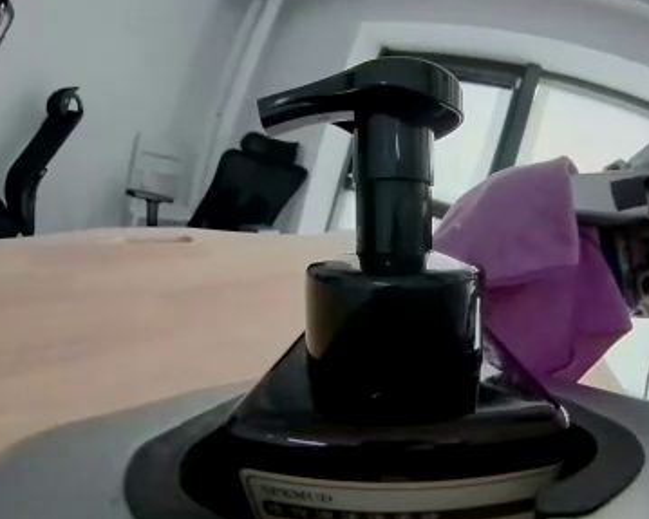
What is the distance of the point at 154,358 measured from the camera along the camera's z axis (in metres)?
0.197

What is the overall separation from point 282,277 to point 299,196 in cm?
115.2

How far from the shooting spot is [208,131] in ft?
5.366

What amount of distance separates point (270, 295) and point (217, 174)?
1.322 m

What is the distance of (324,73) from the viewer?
1353 mm

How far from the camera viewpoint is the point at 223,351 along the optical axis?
227mm

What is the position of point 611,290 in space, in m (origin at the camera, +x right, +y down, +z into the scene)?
(0.181, 0.024, 0.116)

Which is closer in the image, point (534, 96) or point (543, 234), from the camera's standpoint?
point (543, 234)

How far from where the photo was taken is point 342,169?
161.1cm

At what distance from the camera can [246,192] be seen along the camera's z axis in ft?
4.663

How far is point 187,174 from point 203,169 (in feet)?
1.034

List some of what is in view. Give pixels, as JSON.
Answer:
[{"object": "purple cloth", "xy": [543, 277]}, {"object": "soap dispenser", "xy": [389, 319]}]

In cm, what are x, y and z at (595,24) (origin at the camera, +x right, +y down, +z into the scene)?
(106.3, -99.1, 53.8)

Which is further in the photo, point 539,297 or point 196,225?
point 196,225

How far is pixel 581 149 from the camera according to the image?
901 millimetres

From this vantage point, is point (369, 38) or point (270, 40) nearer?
point (369, 38)

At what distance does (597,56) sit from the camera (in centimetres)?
60.1

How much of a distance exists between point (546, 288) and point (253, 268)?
370 mm
